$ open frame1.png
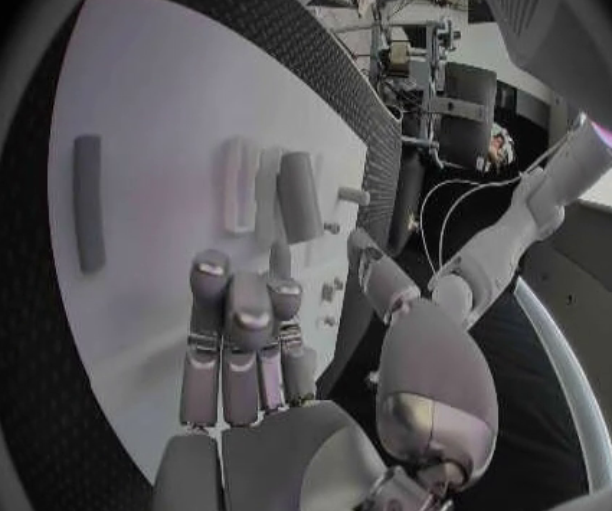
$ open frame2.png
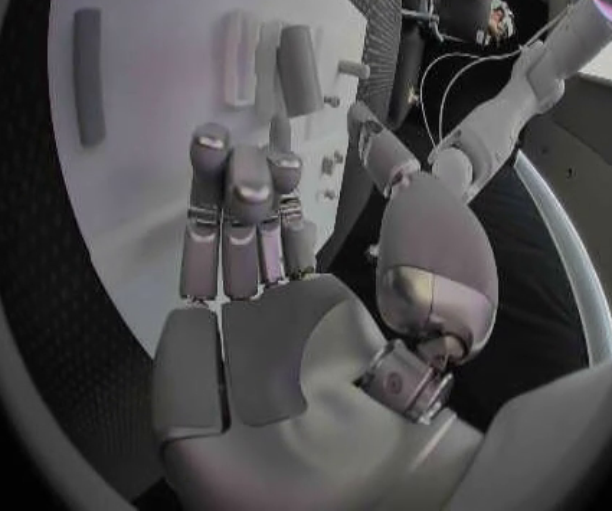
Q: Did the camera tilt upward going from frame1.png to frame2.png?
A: No
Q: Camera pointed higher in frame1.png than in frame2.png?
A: Yes
